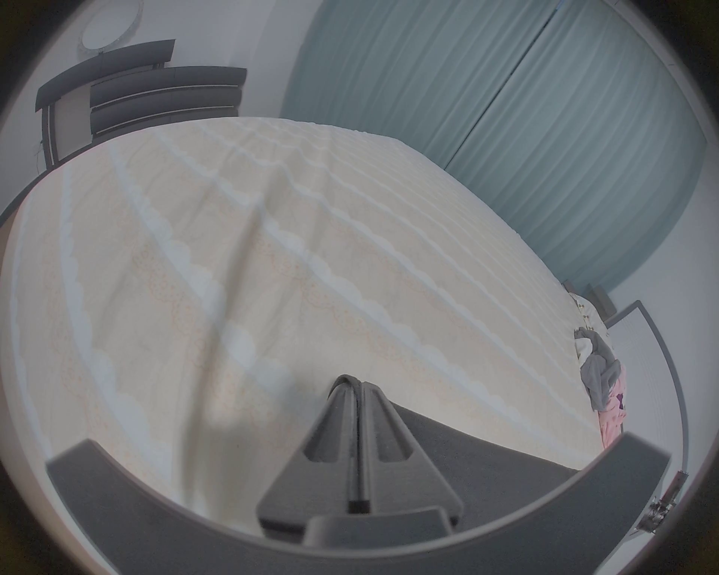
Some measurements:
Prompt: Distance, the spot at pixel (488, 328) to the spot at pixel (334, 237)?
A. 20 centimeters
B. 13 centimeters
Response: A

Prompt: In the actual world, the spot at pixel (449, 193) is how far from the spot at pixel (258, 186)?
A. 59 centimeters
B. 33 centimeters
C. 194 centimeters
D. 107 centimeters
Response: A

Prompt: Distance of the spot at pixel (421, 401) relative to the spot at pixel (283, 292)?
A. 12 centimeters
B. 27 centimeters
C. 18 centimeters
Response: A

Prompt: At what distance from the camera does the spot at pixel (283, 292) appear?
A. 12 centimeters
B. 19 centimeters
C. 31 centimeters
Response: A

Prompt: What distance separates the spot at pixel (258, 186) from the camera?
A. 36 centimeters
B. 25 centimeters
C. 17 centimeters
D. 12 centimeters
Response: C

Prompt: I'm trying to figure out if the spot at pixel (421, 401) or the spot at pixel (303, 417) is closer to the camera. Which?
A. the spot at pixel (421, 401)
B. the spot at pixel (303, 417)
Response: B

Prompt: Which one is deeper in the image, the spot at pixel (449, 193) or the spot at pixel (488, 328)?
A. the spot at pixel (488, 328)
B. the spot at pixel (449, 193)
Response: B

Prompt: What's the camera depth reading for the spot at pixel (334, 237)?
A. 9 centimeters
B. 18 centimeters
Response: B

